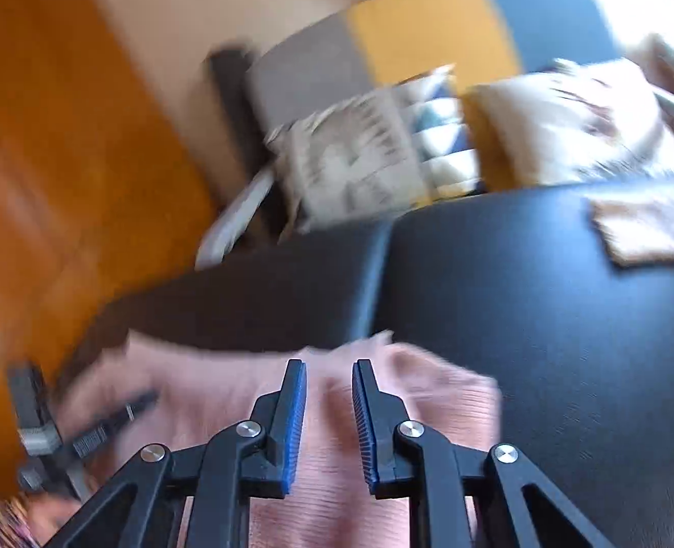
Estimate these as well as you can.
1. Camera distance of the point at x=323, y=141 in cm? Tell me briefly.
About 71.6 cm from the camera.
2. Depth reading at the point at x=308, y=540 in cm? Tell me briefly.
Around 8.8 cm.
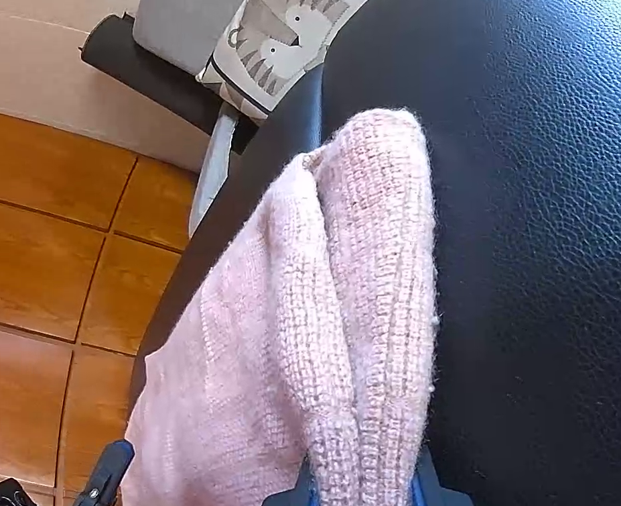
3. Camera distance of the point at x=358, y=351 in cm? Tell me briefly.
About 10.8 cm from the camera.
4. Depth reading at the point at x=530, y=107 in cm? Tell me briefly.
Around 12.7 cm.
